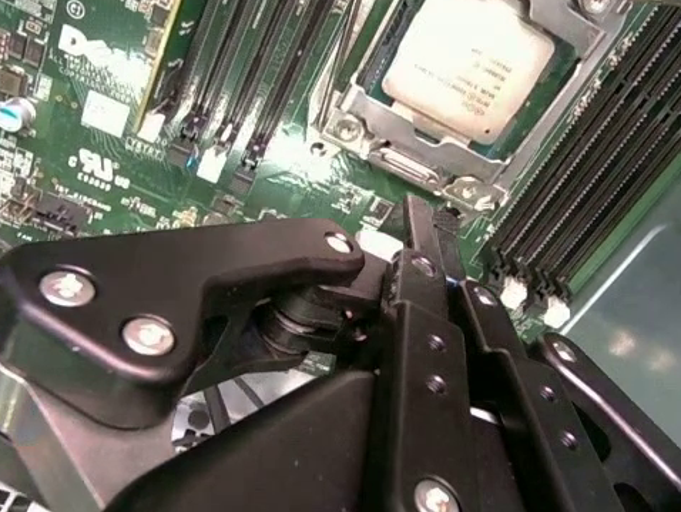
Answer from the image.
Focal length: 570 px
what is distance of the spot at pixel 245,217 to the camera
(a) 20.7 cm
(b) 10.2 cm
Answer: (a) 20.7 cm
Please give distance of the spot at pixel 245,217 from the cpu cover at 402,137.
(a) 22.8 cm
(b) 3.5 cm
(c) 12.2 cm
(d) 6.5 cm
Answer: (d) 6.5 cm
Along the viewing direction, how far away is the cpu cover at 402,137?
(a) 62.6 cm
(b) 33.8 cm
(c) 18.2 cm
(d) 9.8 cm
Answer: (c) 18.2 cm
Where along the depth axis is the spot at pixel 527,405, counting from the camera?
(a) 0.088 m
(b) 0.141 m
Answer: (a) 0.088 m
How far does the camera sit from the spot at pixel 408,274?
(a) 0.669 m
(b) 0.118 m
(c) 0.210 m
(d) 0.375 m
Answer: (b) 0.118 m
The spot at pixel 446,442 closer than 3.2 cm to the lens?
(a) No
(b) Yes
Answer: (a) No
